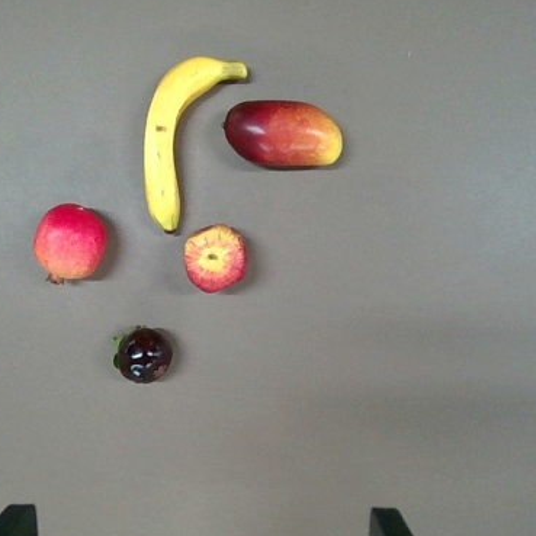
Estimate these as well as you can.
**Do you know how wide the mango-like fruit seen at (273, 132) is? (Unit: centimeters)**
6 centimeters

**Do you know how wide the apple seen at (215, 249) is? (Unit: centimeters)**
6 centimeters

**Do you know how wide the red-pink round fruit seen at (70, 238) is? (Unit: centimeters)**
8 centimeters

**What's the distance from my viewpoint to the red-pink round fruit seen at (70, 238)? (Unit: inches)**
22 inches

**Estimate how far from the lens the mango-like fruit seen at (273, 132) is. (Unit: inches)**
22 inches

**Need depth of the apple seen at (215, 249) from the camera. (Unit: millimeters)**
567 millimeters

